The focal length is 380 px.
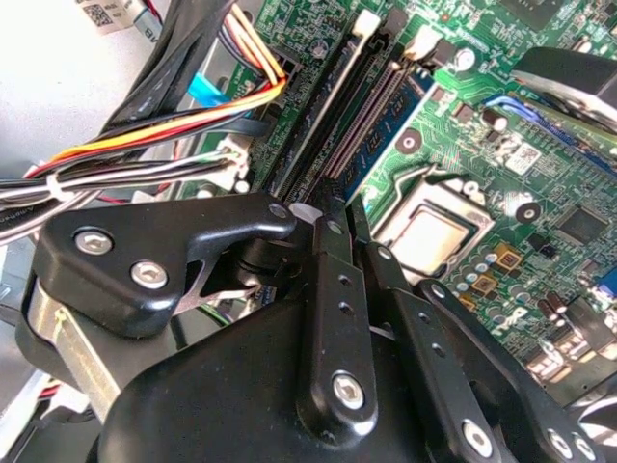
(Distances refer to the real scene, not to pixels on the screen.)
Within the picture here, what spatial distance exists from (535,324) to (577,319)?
0.023 meters

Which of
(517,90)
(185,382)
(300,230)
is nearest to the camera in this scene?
(185,382)

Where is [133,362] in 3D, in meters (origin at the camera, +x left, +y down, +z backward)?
(0.031, 0.024, -0.068)

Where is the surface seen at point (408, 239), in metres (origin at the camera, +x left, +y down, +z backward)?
(-0.051, 0.006, -0.192)

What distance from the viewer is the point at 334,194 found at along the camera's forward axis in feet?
0.522

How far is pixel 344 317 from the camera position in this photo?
8.4 cm

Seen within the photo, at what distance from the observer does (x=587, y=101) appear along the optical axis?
98mm

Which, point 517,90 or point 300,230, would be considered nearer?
point 300,230

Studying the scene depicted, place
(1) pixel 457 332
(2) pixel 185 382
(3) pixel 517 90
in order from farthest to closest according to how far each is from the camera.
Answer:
(3) pixel 517 90 → (1) pixel 457 332 → (2) pixel 185 382

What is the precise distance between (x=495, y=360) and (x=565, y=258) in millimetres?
141

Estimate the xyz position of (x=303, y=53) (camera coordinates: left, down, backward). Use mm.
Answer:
(2, -69, -151)

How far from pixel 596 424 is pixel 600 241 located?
0.090 meters

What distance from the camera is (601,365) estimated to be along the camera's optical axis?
206 millimetres

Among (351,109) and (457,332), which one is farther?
(351,109)

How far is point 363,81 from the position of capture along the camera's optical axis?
0.153 metres

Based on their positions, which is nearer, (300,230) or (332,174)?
(300,230)

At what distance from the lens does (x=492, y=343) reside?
106 millimetres

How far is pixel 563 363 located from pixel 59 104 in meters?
0.317

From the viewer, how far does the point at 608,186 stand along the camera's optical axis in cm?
18.2

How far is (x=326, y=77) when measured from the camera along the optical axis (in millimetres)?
150

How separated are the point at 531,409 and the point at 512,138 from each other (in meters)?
0.124

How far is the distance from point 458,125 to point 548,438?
0.126 meters

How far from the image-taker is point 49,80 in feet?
0.561
